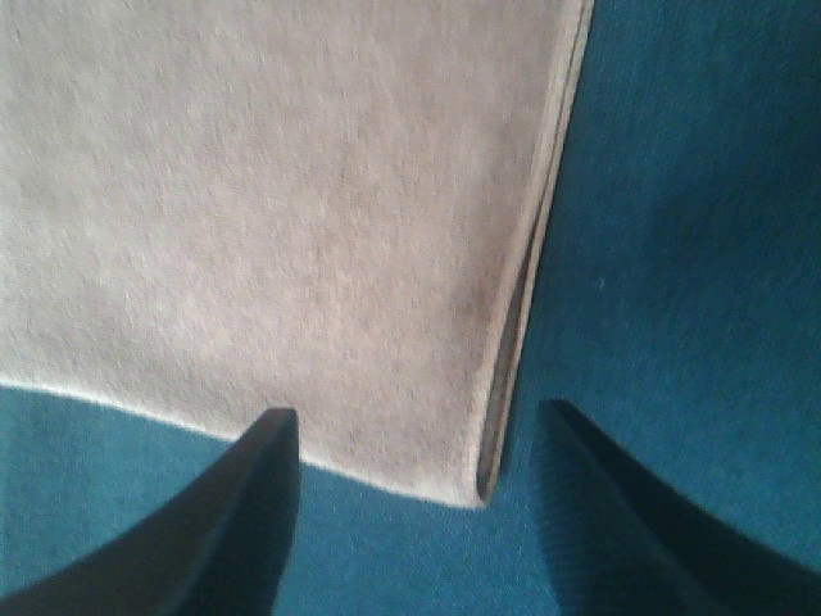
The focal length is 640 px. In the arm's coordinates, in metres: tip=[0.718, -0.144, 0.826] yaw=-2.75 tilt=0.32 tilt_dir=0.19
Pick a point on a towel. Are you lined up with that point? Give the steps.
Towel: at (272, 202)
Where the gripper would land: (481, 325)
Offset right in the picture ~ -0.065 m
Offset up in the picture ~ 0.031 m
Picture right, in the arm's axes = (cos(yaw), sin(yaw)) = (cos(-2.75), sin(-2.75)) = (-0.924, -0.382)
Picture up, in the arm's axes = (-sin(yaw), cos(yaw)) = (0.382, -0.924)
Move = offset right * picture right + offset up * picture up = -0.065 * (-0.924, -0.382) + 0.031 * (0.382, -0.924) = (0.072, -0.004) m
Target = tip + move = (0.718, -0.144) + (0.072, -0.004) = (0.790, -0.148) m
Length of the move = sqrt(0.072**2 + (-0.004)**2) = 0.072 m
Lined up (within 0.02 m)? 0.072 >= 0.02, so no
